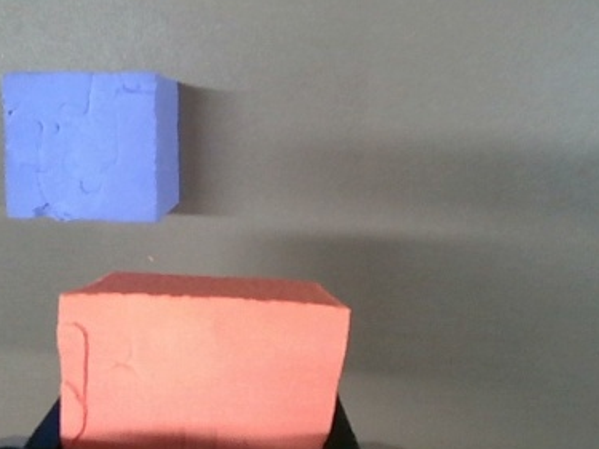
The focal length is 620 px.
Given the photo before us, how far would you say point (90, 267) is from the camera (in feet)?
1.001

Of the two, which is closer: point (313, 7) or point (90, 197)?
point (90, 197)

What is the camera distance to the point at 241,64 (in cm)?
28.9

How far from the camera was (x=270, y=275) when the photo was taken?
30.8 centimetres

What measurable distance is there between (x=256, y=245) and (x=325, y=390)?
177 mm

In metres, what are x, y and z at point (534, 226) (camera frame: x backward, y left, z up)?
(-0.308, -0.112, 0.000)

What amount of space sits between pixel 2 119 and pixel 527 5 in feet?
0.837

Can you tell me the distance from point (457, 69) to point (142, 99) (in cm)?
14.9

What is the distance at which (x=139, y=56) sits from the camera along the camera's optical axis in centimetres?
28.7

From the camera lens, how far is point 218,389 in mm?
133

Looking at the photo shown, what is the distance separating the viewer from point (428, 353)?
0.318 meters

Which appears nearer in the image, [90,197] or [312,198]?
[90,197]

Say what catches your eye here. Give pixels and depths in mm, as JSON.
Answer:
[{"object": "orange block", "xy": [202, 366], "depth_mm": 131}, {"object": "purple cube", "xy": [90, 146], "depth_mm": 236}]

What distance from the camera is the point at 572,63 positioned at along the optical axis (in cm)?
29.5

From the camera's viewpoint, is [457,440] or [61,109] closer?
[61,109]

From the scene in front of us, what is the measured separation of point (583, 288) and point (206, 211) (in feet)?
0.613

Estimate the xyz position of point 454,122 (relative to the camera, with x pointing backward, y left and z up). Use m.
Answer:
(-0.298, -0.072, 0.048)

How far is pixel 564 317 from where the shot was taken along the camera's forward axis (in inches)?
12.47
